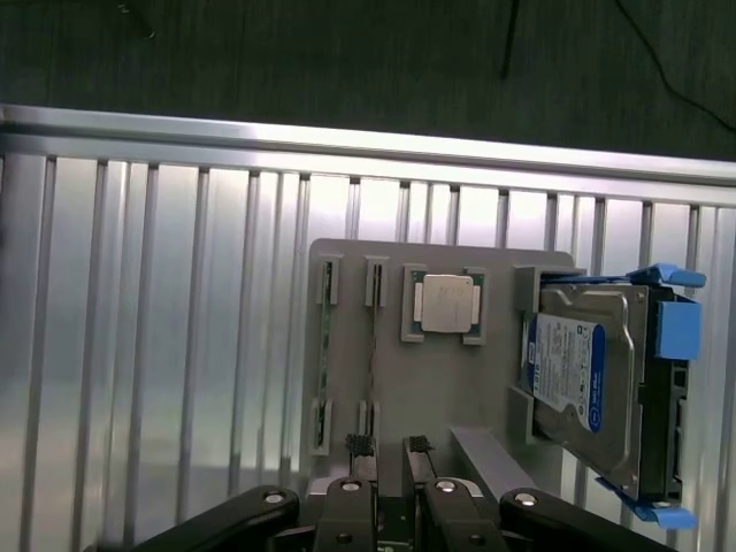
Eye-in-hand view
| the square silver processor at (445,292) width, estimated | 3.9 cm. |
